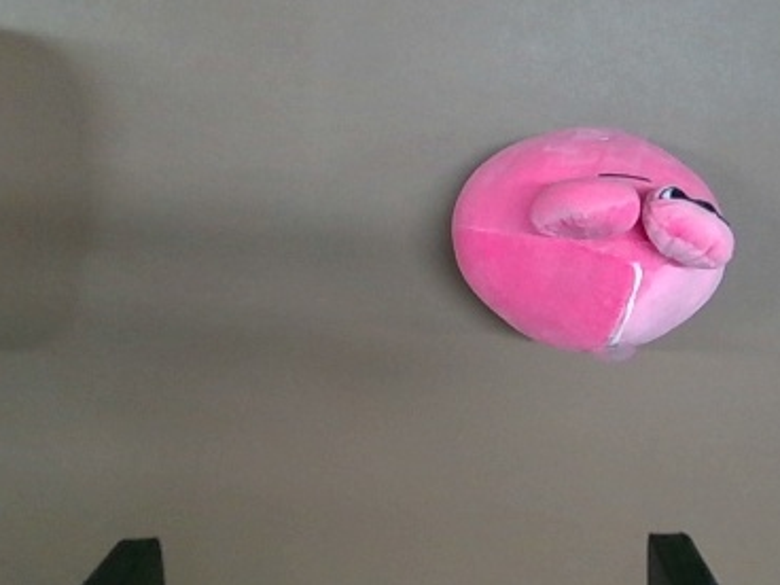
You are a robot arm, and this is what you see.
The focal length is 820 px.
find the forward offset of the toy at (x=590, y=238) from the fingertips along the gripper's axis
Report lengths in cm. 31.4 cm more.
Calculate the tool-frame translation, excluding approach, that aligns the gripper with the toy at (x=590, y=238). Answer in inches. The gripper should go 3.5 in to the right and 1.3 in up.
